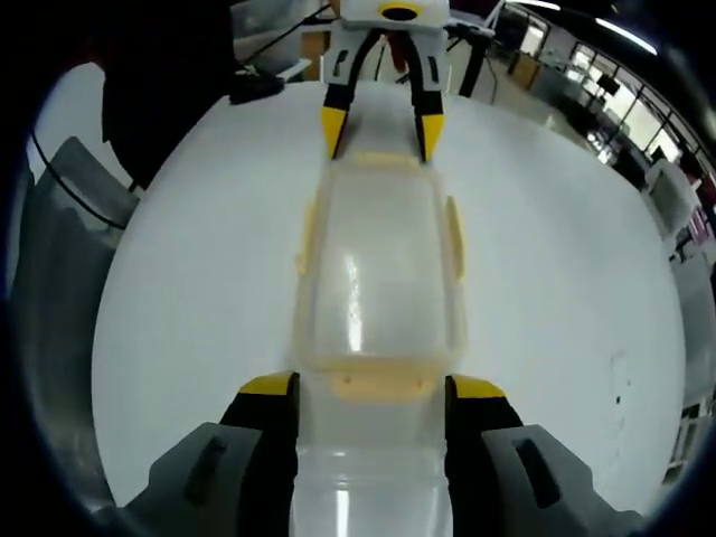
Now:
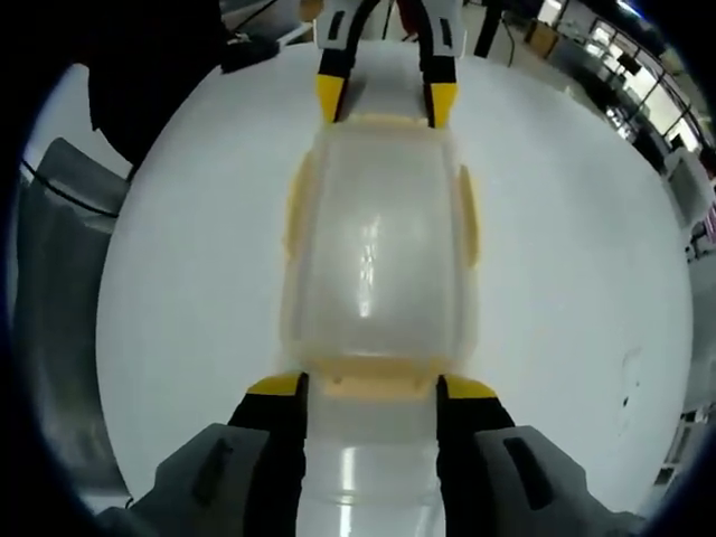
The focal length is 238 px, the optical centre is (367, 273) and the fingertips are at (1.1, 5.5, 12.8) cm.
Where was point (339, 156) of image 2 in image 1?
[341, 191]
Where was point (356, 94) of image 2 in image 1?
[352, 133]
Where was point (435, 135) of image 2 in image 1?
[425, 173]
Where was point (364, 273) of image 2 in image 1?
[365, 290]
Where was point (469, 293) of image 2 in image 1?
[458, 304]
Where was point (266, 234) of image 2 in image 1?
[276, 254]
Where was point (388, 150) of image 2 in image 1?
[383, 185]
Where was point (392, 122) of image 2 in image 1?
[386, 160]
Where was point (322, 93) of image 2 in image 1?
[327, 129]
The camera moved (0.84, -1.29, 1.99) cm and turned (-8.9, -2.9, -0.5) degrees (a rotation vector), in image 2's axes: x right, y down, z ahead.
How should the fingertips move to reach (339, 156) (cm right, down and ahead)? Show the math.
Match in image 1: (341, 191)
Lens distortion: small
Corrected for the turn = (341, 191) rotated by (8.9, 2.9, 0.5) degrees = (353, 147)
Shift in x = 353 − 339 = 14 px
Pixels from centre = 353 − 367 = -14 px
Depth = (focal length × move right − pixels from centre × move ahead) / shift = (238 × 0.84 − (-14) × 1.99) / 14 = (199.92 − (-27.86)) / 14 = 227.78 / 14 = 16.3 cm
Right of the camera ≈ -2.1 cm
Down from the camera ≈ -8.8 cm
From the fingertips = (right, down, depth) − fingertips = (-2.1, -8.8, 16.3) − (1.1, 5.5, 12.8) = (-3.2, -14.3, 3.5) cm
Between the fingers? no
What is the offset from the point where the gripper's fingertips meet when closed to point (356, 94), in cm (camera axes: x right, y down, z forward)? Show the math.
Match in image 1: (352, 133)
Lens distortion: too large to triangulate
Depth by eye ≈ 18.2 cm
Right of the camera ≈ -1.1 cm
Down from the camera ≈ -17.2 cm
From the fingertips = (right, down, depth) − fingertips = (-1.1, -17.2, 18.2) − (1.1, 5.5, 12.8) = (-2.2, -22.7, 5.4) cm
Between the fingers? no
